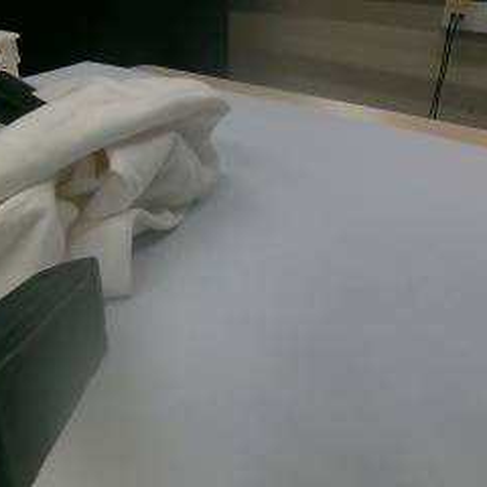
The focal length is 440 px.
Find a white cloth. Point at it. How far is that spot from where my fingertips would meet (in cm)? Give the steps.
Where the fingertips would meet: at (308, 268), depth ~ 11.2 cm
White cloth: at (57, 191), depth ~ 21.4 cm
Ahead = object depth - fingertip depth = 21.4 - 11.2 = 10.2 cm
Right of the fingertips ~ -11.4 cm
Down from the fingertips ~ -3.1 cm
Total distance = sqrt(ahead**2 + right**2 + down**2) = sqrt(10.2**2 + (-11.4)**2 + (-3.1)**2) = 15.6 cm
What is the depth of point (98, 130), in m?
0.208
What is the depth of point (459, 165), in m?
0.346
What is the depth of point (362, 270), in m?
0.240
